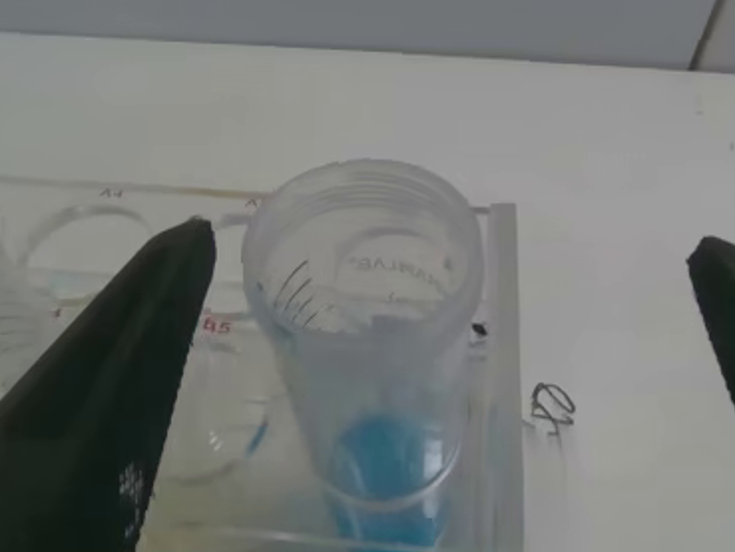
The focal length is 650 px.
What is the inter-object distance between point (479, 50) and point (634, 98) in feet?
0.259

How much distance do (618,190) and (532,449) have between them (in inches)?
4.89

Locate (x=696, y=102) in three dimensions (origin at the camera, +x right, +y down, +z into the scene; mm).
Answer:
(156, -82, 298)

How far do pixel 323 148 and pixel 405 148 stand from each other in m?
0.036

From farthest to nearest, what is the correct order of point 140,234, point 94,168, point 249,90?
point 249,90, point 94,168, point 140,234

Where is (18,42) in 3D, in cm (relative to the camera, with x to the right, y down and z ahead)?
(-18.1, -12.1, 34.4)

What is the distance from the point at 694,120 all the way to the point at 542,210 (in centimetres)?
9.8

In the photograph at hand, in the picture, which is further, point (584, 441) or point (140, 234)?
point (140, 234)

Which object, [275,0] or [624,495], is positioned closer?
[624,495]

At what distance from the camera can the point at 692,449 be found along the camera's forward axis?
18.9 centimetres

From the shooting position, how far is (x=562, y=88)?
0.307m

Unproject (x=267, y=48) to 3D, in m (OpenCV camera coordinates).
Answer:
(-0.051, -0.117, 0.335)

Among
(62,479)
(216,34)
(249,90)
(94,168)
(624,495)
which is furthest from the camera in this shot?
(216,34)

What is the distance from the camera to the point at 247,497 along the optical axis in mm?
177

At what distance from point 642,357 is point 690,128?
0.432ft

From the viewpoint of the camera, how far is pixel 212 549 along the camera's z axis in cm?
17.3

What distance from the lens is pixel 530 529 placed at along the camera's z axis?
0.580 feet

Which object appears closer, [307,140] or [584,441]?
[584,441]

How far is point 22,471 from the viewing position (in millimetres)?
73

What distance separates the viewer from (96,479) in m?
0.078

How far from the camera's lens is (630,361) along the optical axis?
0.688ft

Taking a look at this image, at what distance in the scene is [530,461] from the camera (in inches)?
7.45

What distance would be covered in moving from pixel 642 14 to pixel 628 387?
0.615 feet
